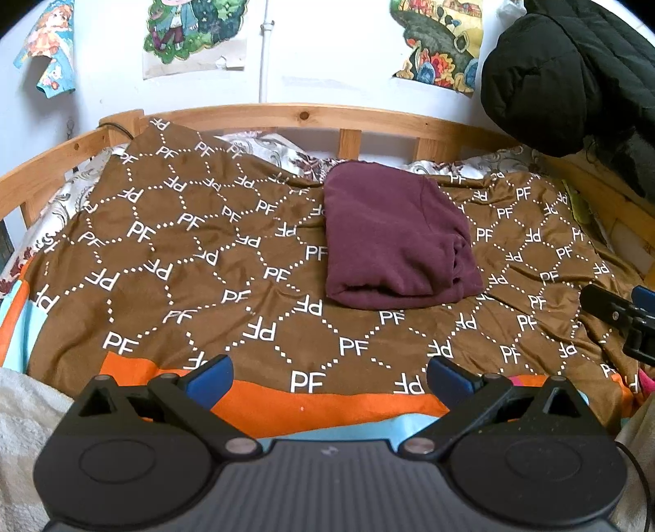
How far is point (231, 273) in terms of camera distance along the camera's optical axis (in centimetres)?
37.6

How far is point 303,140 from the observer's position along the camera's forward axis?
25.03 inches

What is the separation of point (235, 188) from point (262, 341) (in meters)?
0.300

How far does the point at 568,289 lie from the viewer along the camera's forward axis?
0.372 meters

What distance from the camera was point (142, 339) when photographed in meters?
0.257

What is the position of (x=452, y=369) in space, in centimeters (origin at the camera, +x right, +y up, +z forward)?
(4.9, -3.4, 11.1)

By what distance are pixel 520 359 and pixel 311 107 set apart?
24.03 inches

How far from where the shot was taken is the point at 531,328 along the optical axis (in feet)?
1.142

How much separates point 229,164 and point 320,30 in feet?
1.310

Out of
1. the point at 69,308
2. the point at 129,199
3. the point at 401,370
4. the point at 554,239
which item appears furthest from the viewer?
the point at 554,239

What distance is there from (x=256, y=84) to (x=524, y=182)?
0.626 metres

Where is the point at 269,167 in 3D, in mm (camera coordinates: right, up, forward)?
(-115, 221, 539)

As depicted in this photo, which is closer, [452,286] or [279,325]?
[279,325]

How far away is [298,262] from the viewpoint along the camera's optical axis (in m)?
0.422

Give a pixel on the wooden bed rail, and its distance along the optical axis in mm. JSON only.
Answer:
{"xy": [286, 116], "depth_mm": 584}

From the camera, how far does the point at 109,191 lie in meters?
0.328

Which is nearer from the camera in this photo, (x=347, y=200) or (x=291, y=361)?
(x=291, y=361)

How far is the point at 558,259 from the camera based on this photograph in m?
0.408
